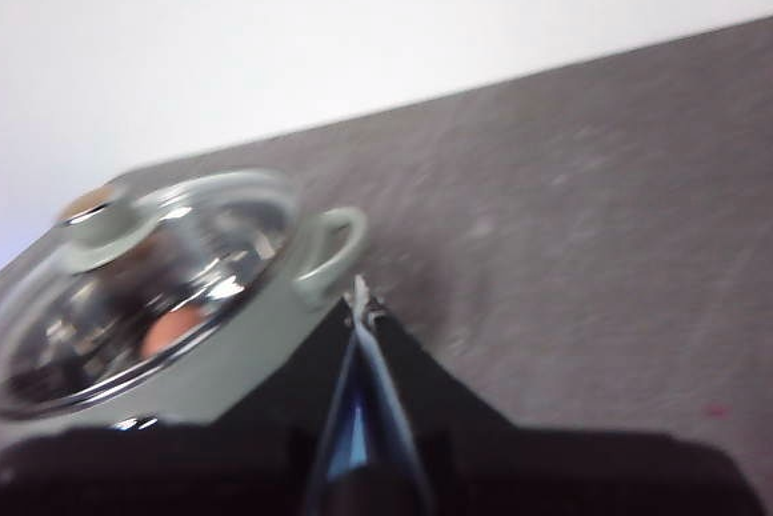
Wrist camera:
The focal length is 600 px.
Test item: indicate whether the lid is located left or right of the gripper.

Left.

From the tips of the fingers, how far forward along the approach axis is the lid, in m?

0.321 meters.

